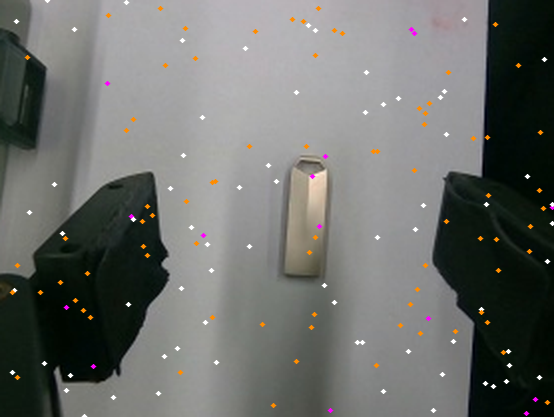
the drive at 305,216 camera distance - 140 mm.
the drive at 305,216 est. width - 12 mm.
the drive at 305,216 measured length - 39 mm.
